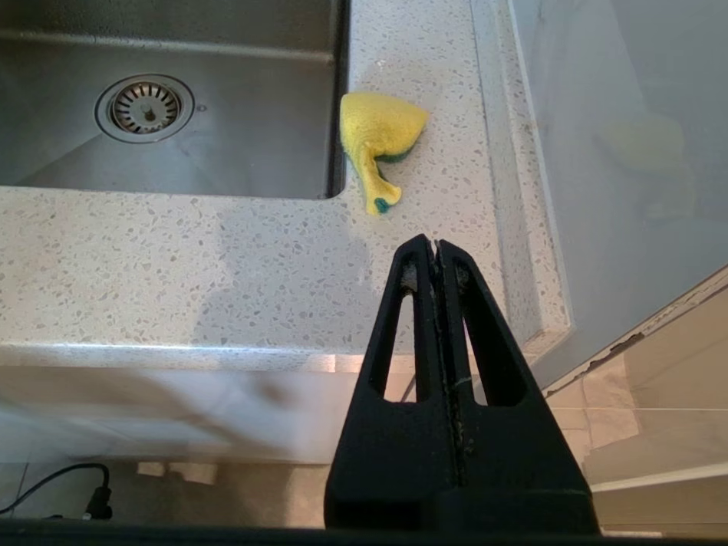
(1) Quick one: depth of the spot at pixel (30, 254)?
A. 153 millimetres
B. 307 millimetres
C. 216 millimetres
Solution: B
(2) Does the gap between the lens and the spot at pixel (620, 126) exceed 100 millimetres?
A. Yes
B. No
Solution: A
(3) Distance of the spot at pixel (713, 147) relative to the spot at pixel (30, 254)?
A. 83 millimetres
B. 218 millimetres
C. 353 millimetres
D. 134 millimetres
Solution: C
